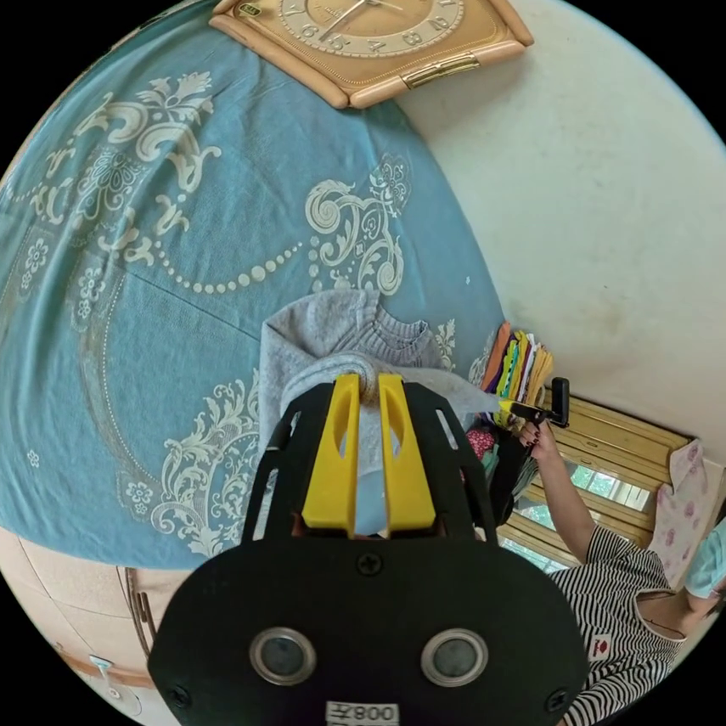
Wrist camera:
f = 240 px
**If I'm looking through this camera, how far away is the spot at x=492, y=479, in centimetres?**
97.7 centimetres.

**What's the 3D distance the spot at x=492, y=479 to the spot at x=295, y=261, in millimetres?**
1209 millimetres.

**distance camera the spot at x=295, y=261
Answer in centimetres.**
38.1 centimetres.

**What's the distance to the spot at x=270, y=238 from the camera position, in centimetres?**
34.2 centimetres.

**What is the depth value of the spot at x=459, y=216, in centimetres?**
67.5 centimetres.

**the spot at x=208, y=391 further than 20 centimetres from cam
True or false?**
True.

